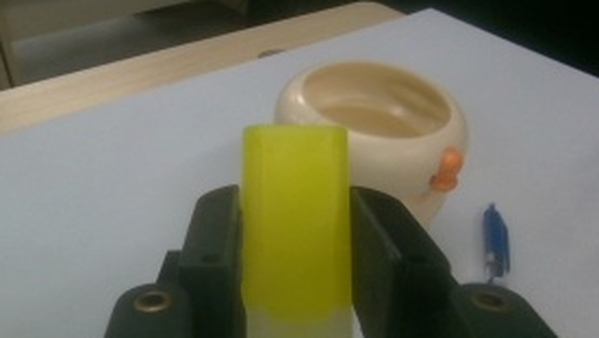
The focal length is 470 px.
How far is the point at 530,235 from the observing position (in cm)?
33.7

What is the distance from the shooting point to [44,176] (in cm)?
31.1

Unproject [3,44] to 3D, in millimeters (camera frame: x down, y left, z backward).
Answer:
(-367, 865, -1309)

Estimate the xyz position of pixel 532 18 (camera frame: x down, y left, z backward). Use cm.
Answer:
(-24.1, -37.2, -81.3)

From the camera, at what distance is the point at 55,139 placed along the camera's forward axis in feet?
1.13

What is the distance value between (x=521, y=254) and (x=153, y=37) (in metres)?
1.94

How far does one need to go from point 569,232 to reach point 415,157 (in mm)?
185

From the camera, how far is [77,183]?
31.1cm

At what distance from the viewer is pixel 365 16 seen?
26.54 inches

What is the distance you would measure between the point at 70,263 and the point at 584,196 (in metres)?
0.37

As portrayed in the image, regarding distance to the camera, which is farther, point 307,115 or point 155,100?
point 155,100

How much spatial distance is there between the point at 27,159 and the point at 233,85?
19.1 centimetres

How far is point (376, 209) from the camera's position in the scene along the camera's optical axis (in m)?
0.09

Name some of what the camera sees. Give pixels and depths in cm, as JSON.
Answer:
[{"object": "highlighter", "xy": [294, 295], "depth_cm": 9.0}]

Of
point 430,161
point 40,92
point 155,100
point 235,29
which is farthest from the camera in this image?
point 235,29

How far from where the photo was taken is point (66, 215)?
0.943 ft

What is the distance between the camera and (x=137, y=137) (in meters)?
0.36

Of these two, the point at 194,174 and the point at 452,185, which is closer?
the point at 452,185
